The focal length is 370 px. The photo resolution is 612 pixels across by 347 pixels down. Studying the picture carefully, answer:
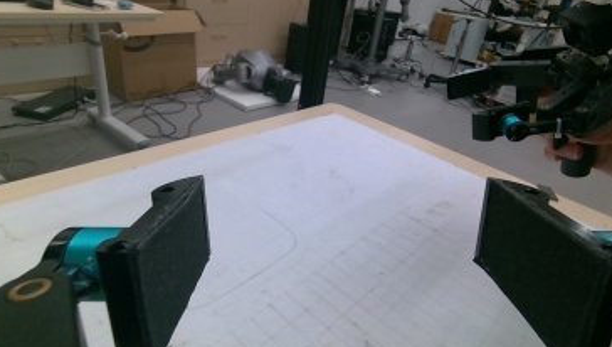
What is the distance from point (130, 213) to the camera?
37.7 centimetres

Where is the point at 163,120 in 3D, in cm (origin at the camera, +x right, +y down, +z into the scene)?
(-81.1, -30.2, 209.2)

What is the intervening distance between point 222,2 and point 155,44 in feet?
2.70

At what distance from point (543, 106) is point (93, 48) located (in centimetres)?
191.1

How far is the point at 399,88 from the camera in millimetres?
3300

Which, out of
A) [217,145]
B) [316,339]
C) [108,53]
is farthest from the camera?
[108,53]

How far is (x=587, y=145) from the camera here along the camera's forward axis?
309 mm

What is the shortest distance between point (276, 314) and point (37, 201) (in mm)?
279

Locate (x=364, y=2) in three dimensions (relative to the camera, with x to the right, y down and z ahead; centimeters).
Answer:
(57.8, -169.9, 365.2)

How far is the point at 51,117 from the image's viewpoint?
1.94 m

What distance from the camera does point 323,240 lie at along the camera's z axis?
1.247ft

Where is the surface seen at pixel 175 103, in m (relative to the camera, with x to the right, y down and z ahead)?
(-0.833, -0.445, 2.345)

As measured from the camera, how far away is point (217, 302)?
0.967 ft

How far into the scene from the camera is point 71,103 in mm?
2017

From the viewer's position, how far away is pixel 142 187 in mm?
418

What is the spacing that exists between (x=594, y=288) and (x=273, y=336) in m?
0.25

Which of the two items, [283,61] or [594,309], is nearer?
[594,309]

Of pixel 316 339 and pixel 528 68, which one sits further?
pixel 528 68

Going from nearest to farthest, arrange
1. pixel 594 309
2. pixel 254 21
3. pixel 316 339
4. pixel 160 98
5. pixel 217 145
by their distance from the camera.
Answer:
pixel 594 309, pixel 316 339, pixel 217 145, pixel 160 98, pixel 254 21

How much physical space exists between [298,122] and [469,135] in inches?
85.24

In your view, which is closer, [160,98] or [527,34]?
[160,98]

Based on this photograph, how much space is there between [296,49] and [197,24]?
1.00 m

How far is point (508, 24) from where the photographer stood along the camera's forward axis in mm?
3743
